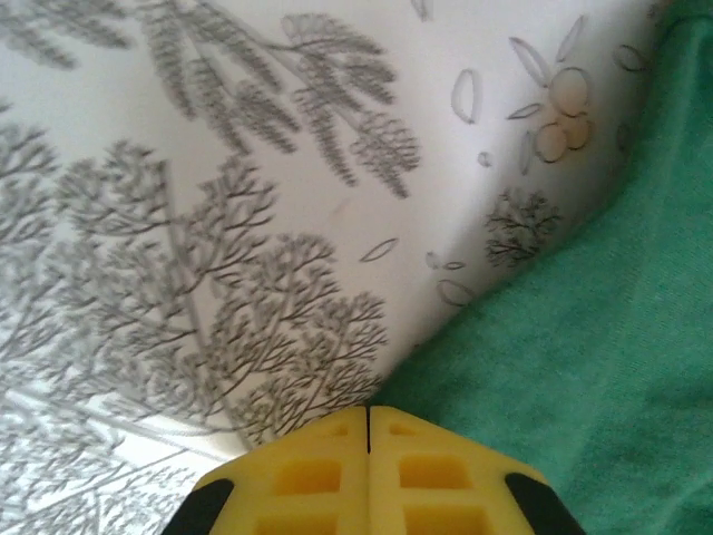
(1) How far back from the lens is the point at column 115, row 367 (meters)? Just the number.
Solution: 0.075
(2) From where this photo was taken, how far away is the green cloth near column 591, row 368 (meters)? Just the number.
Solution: 0.102
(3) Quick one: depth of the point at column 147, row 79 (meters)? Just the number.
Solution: 0.062
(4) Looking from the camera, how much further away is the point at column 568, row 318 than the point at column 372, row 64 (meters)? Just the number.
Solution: 0.026
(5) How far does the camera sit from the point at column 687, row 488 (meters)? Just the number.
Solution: 0.130
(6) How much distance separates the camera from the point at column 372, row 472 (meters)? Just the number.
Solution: 0.065
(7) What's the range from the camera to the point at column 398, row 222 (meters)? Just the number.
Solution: 0.082
